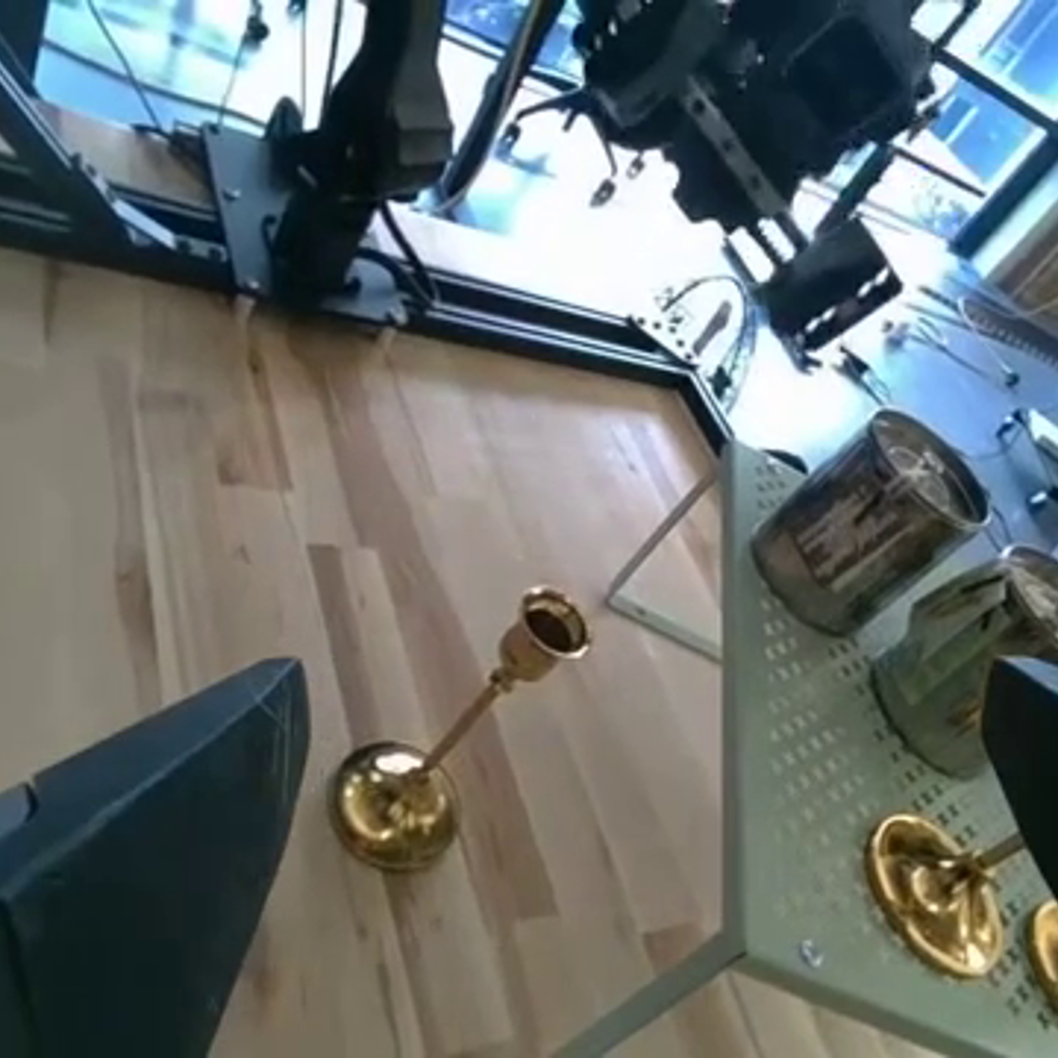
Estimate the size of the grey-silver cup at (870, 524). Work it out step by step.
Physical size ≈ 11.4 cm
Endpoints: (788, 604), (951, 448)
Size in pixels = √((951 − 788)² + (604 − 448)²) = 226 px
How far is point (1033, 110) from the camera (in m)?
4.90
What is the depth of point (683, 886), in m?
0.53
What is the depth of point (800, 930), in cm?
34.3
